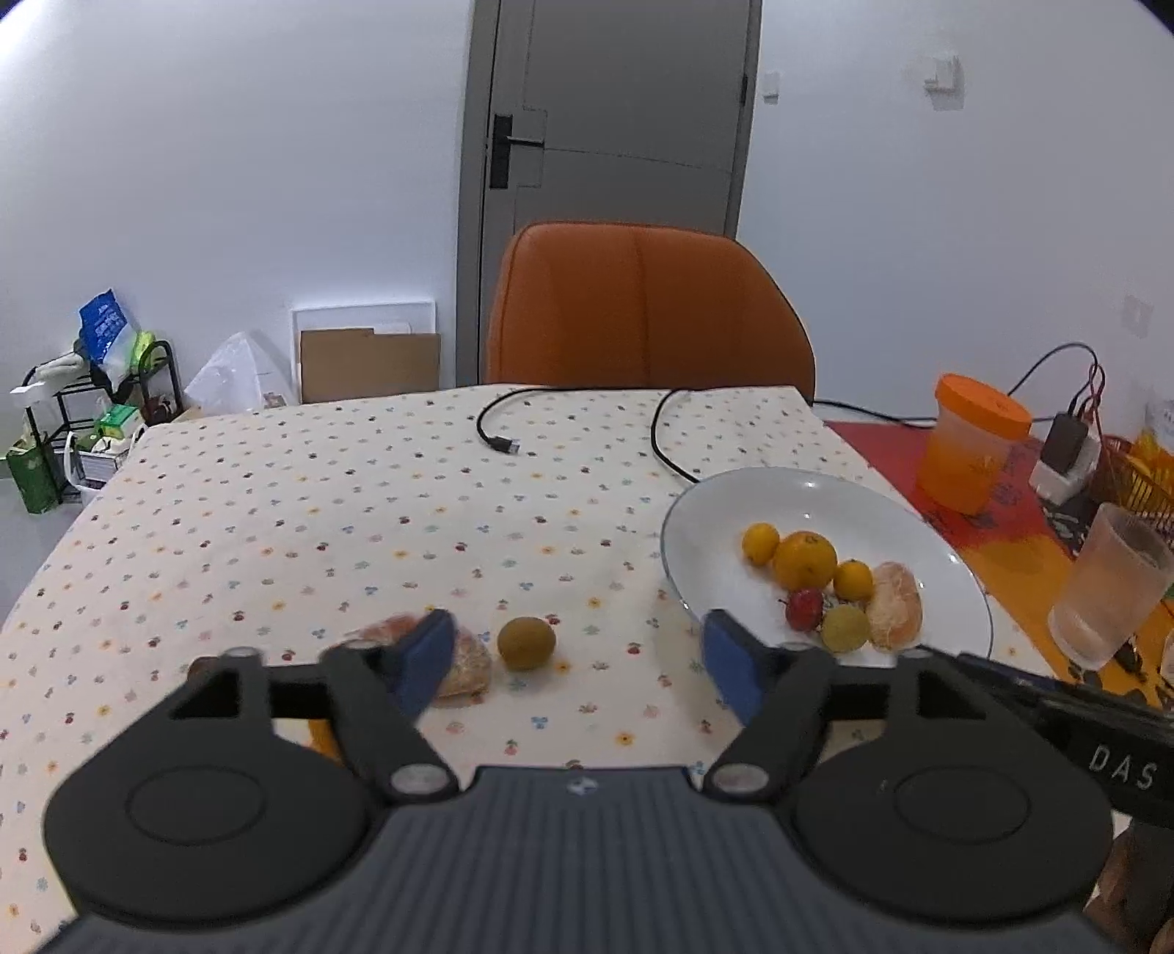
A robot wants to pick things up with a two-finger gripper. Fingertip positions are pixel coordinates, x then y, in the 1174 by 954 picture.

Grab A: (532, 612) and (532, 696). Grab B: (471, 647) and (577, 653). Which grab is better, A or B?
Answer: A

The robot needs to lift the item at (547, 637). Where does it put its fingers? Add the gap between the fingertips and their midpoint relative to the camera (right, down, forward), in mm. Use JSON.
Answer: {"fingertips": [[523, 612], [535, 696]], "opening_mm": 52, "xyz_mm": [-26, 77, 252]}

